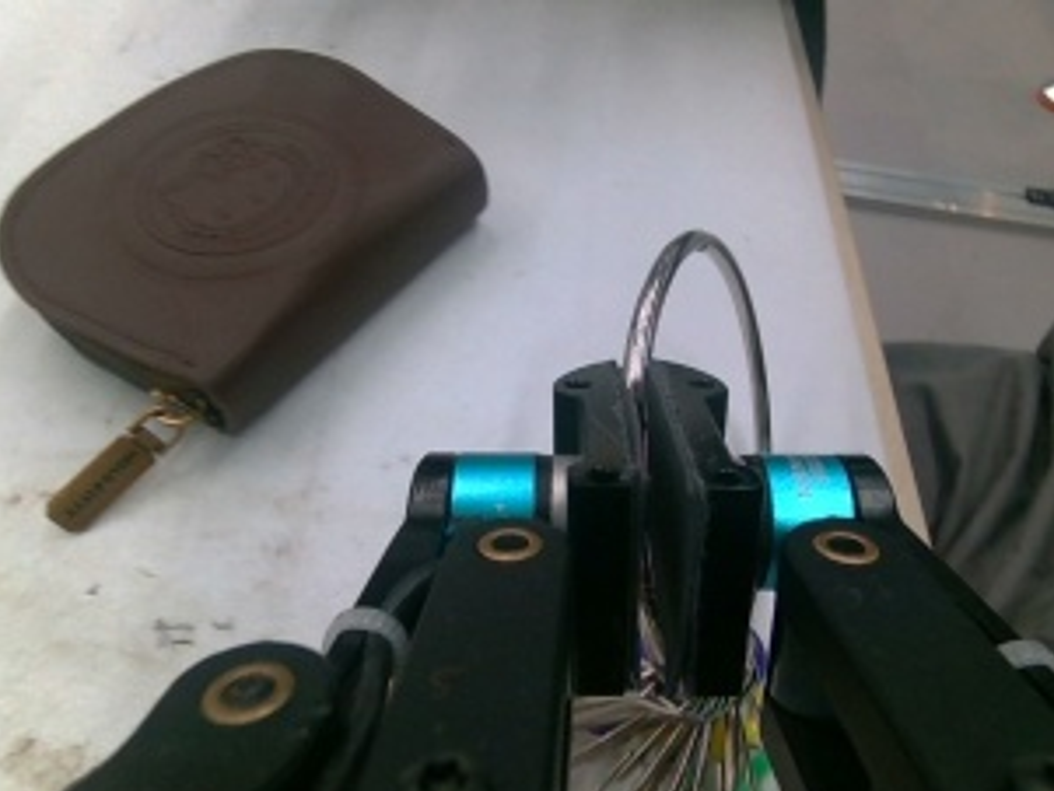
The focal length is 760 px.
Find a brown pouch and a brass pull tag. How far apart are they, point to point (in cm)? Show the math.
Brown pouch: pixel (236, 218), depth ≈ 18.2 cm
Brass pull tag: pixel (117, 467), depth ≈ 16.6 cm
Difference across the image ≈ 6.2 cm
Depth difference = 18.2 - 16.6 = 1.6 cm
Distance = √(difference across the image² + depth difference²) = √(6.2² + 1.6²) = 6.4 cm
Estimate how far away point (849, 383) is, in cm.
20.6
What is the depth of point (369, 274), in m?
0.190
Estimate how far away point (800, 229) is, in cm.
23.6
